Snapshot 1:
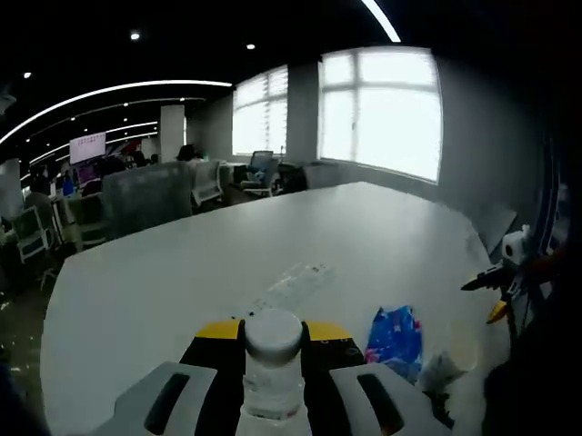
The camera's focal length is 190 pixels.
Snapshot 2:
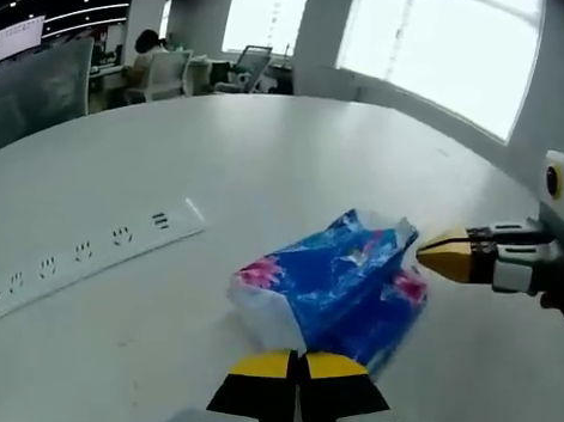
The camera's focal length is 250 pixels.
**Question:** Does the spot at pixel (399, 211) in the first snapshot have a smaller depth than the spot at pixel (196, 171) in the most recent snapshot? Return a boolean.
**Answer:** false

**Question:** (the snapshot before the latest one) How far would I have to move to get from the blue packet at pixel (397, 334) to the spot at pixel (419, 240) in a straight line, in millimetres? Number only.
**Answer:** 405

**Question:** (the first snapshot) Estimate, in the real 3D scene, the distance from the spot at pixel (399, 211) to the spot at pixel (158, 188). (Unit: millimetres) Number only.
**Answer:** 1088

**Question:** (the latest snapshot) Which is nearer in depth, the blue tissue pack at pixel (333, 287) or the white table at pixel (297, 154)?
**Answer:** blue tissue pack

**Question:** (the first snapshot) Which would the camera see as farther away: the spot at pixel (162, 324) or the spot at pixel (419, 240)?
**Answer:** spot at pixel (419, 240)

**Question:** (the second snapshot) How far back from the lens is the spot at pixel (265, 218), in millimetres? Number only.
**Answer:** 260

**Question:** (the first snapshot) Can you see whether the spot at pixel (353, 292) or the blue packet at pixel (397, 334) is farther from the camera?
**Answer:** spot at pixel (353, 292)

